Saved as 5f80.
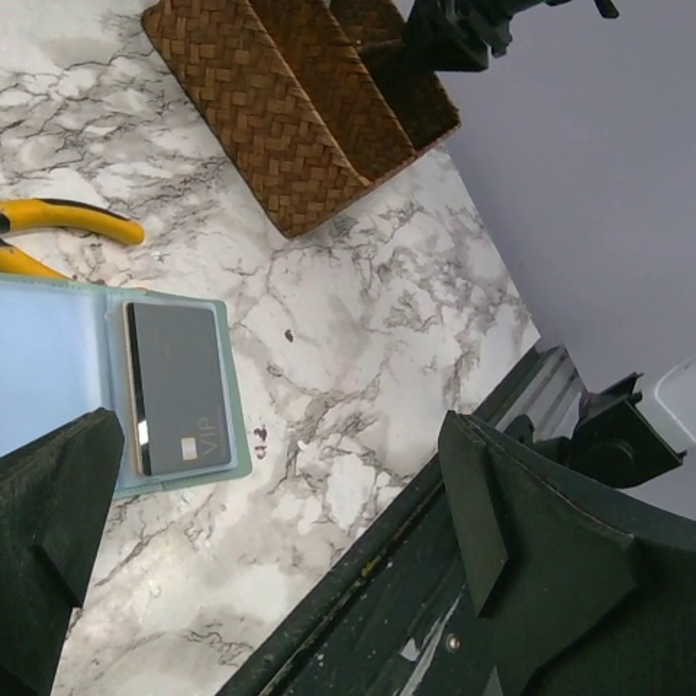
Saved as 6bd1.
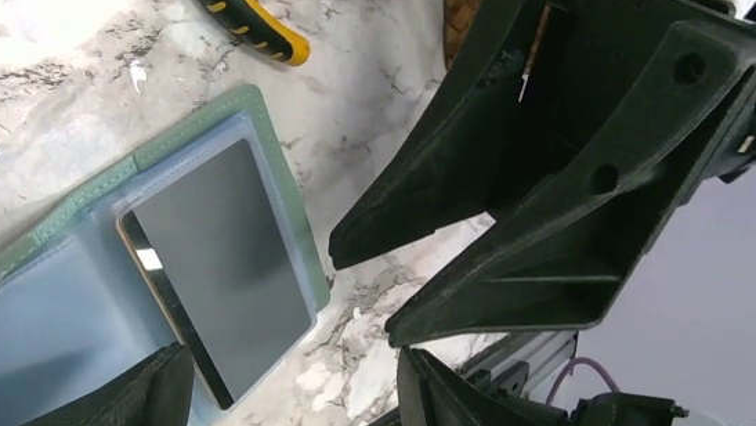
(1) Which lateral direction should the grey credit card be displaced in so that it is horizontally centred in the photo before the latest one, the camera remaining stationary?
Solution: Right
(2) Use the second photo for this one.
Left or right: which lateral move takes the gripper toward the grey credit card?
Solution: Left
